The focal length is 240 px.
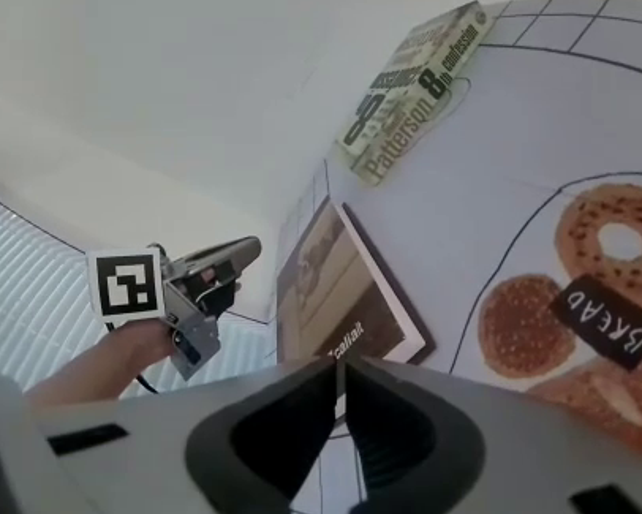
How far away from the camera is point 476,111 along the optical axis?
6.38 inches

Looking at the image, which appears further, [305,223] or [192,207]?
[192,207]

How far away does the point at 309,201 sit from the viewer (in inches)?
19.98

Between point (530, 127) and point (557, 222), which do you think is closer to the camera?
point (557, 222)

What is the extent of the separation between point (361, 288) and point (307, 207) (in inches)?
14.01

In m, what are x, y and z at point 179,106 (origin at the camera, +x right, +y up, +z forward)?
(-0.326, 0.332, 0.442)

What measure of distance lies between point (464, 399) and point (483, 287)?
0.276 ft

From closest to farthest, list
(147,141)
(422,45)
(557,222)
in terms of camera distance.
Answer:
(557,222), (422,45), (147,141)

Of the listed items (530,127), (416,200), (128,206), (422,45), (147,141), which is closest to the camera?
(530,127)

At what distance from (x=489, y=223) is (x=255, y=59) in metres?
0.521

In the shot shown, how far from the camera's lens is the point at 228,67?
1.303ft

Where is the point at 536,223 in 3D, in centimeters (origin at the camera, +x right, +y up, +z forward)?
(11.7, 1.7, 10.0)

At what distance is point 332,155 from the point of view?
487 mm

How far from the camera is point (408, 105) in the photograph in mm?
219

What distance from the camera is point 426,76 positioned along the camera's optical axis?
20.1 centimetres

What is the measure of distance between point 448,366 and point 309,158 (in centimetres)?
52.3

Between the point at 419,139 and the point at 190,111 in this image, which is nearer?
the point at 419,139

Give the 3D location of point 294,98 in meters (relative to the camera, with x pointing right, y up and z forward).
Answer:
(-0.060, 0.336, 0.448)

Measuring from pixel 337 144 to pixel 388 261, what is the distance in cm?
24.7

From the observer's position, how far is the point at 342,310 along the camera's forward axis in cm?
18.4

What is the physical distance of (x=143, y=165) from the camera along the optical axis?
1.722ft

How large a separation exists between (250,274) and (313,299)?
0.303 metres

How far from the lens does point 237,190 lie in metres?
0.591
